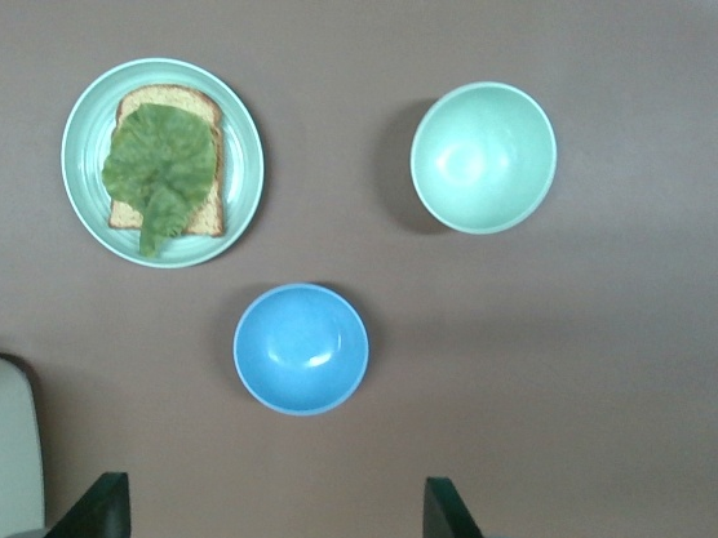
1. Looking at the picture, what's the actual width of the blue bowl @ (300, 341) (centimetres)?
13.6 cm
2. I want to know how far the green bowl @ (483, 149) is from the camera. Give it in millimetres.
503 mm
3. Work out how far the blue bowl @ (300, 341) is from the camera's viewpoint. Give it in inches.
21.1 in
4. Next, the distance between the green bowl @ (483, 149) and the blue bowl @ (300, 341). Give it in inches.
10.7 in
